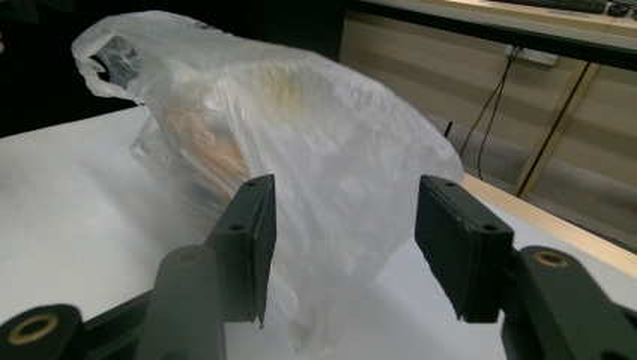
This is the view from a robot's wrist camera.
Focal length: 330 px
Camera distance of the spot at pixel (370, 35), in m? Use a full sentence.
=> Measured from the camera, the spot at pixel (370, 35) is 1.65 m away.
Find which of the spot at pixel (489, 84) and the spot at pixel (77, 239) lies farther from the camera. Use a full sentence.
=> Between the spot at pixel (489, 84) and the spot at pixel (77, 239), the one lying at greater depth is the spot at pixel (489, 84).
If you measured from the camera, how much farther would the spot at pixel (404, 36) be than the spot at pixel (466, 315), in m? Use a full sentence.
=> The range offset of the spot at pixel (404, 36) beyond the spot at pixel (466, 315) is 1.45 m.
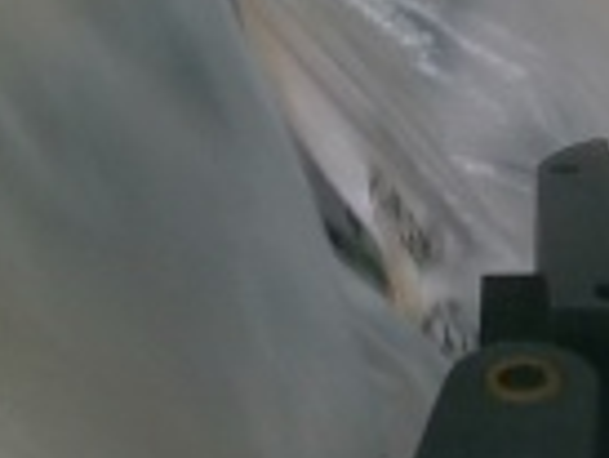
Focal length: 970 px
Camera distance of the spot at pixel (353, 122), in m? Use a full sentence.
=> Measured from the camera, the spot at pixel (353, 122) is 0.16 m away.
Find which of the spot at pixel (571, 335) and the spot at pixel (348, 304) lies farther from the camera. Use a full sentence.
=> Between the spot at pixel (571, 335) and the spot at pixel (348, 304), the one lying at greater depth is the spot at pixel (348, 304).
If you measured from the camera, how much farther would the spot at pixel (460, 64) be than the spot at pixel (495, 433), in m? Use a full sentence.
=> The range offset of the spot at pixel (460, 64) beyond the spot at pixel (495, 433) is 0.09 m.
